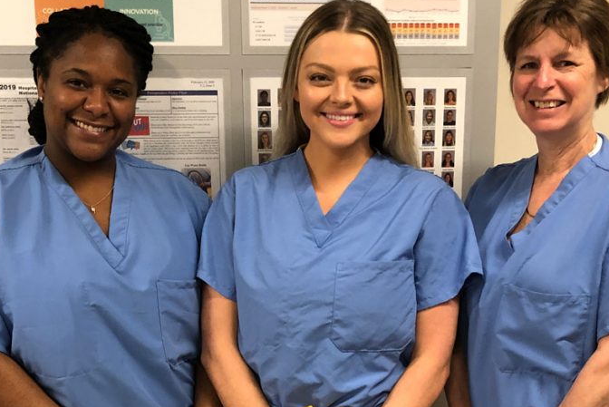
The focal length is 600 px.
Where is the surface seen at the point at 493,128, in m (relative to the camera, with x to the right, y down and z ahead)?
(0.48, -0.19, 1.51)

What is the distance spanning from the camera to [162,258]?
1183 mm

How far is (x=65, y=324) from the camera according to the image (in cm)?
109

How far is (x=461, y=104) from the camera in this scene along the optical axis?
4.93 feet

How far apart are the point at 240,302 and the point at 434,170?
2.11 feet

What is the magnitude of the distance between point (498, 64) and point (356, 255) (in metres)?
0.72

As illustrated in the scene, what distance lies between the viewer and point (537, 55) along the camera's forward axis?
1.13 m

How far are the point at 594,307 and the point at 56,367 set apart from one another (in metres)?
0.98

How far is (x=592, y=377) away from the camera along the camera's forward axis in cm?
104

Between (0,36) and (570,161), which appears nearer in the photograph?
(570,161)

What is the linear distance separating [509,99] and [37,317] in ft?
4.02

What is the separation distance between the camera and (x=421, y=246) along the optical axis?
3.83 ft

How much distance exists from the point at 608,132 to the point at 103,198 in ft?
4.19

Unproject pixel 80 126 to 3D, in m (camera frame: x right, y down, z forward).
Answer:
(-0.43, -0.15, 1.16)

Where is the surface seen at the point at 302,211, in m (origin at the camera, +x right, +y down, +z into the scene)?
(0.00, 0.02, 1.19)

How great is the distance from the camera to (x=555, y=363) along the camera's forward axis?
109 cm

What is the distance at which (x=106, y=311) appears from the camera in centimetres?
112

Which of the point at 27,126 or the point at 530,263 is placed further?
the point at 27,126

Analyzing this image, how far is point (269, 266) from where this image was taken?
44.7 inches

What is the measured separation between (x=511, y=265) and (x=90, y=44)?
905 mm
